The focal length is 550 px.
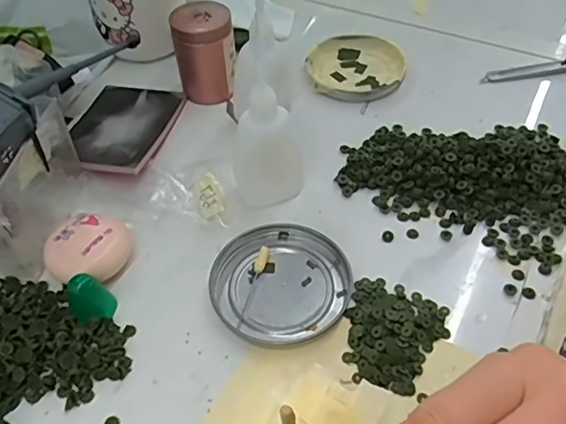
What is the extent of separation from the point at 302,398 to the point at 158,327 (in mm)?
101

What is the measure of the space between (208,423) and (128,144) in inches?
7.99

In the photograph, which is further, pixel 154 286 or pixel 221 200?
pixel 221 200

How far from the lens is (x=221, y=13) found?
0.400m

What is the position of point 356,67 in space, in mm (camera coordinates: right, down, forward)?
(61, -120, 458)

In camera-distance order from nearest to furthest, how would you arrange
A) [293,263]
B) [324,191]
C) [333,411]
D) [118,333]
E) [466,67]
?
1. [333,411]
2. [118,333]
3. [293,263]
4. [324,191]
5. [466,67]

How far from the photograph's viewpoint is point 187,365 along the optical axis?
29.2 cm

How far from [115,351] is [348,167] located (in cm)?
19.1

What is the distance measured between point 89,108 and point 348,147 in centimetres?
20.3

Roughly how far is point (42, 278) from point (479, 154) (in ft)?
0.937

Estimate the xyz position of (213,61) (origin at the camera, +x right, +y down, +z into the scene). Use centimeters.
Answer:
(-5.2, -11.3, 41.4)

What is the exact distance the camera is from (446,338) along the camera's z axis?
0.976 feet

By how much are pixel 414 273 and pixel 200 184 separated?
5.86 inches

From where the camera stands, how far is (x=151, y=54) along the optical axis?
450 mm

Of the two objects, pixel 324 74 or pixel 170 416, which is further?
pixel 324 74

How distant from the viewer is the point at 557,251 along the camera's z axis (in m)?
0.330

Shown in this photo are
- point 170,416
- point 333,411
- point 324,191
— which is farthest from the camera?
point 324,191

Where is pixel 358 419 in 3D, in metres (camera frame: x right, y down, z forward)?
(0.032, 0.089, 0.237)

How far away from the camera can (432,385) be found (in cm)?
28.0

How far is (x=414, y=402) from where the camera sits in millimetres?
275

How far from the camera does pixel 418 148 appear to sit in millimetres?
373

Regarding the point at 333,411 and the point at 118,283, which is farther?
the point at 118,283

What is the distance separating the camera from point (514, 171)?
1.172ft
